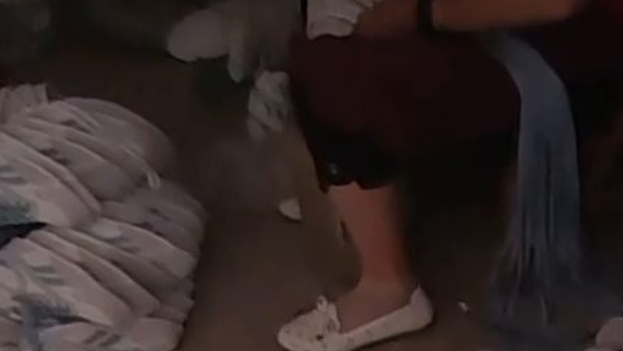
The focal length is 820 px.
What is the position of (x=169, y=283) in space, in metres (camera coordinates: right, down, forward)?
(-0.229, 0.174, 1.318)

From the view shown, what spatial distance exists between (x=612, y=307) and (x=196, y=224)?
68.9 centimetres

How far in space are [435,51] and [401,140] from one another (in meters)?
0.133

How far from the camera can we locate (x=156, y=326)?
4.185ft

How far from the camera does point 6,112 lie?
1.400 metres

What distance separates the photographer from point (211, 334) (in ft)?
4.286

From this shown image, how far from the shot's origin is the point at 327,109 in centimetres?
110.8

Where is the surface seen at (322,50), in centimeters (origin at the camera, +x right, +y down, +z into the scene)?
(1.4, -16.7, 110.4)

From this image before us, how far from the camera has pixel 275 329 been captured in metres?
1.320

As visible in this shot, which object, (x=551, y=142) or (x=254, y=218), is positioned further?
(x=254, y=218)

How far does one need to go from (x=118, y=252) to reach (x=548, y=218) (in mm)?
651

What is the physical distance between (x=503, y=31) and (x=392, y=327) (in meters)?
0.456

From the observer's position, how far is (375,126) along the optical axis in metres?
1.132

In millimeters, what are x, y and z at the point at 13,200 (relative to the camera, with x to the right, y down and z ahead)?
(-444, 37, 1229)

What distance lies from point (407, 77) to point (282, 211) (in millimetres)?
542

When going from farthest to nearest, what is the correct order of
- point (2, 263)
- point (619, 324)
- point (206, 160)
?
point (206, 160)
point (2, 263)
point (619, 324)

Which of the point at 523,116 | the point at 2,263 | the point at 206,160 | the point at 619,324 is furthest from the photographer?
the point at 206,160

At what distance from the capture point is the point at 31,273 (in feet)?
3.977

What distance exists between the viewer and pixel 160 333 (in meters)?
1.278

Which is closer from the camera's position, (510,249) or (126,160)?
(510,249)

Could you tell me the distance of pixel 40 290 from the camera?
1.197 m

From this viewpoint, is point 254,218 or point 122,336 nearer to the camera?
point 122,336

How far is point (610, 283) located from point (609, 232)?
0.080 meters
